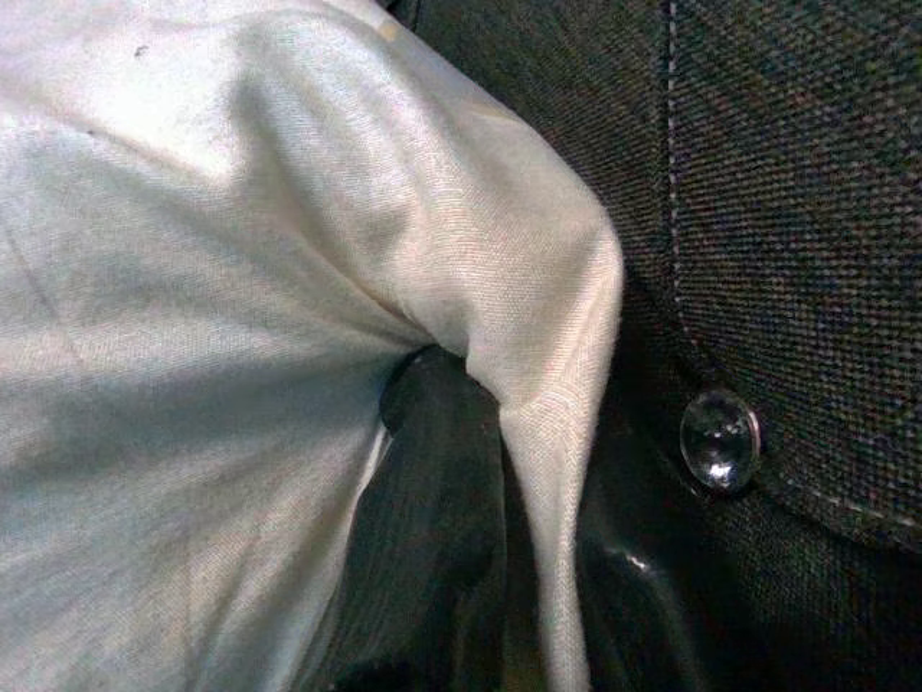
Estimate the distance from the camera to the dark padded headboard. Give it in centimeters. A rough figure will do. Answer in a sentence. I'd estimate 6 centimetres.
In this picture, how far from the camera is the shiny button? Give it in centimeters. A rough figure will do. Tell me briefly. 8 centimetres from the camera.
